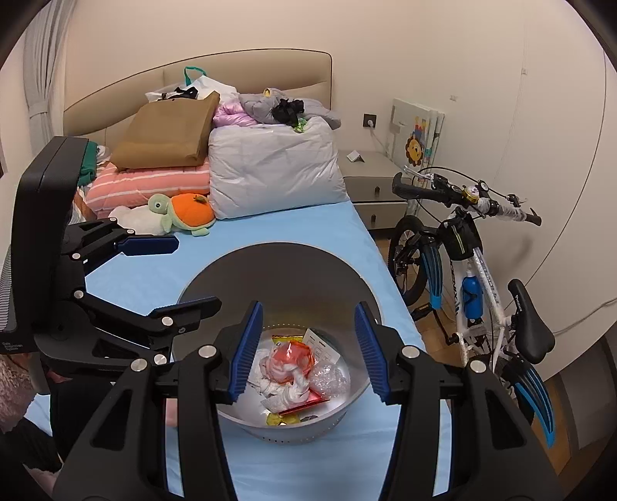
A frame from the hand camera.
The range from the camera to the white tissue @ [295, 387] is 14 inches.
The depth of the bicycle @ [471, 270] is 25 inches.
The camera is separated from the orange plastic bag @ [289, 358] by 15 inches.
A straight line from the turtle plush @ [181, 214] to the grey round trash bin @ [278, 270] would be 22 inches long.
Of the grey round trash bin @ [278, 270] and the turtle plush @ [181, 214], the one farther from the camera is the turtle plush.
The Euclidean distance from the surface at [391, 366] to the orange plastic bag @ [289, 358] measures 14 inches.
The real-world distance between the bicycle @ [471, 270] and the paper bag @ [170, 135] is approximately 45 inches.
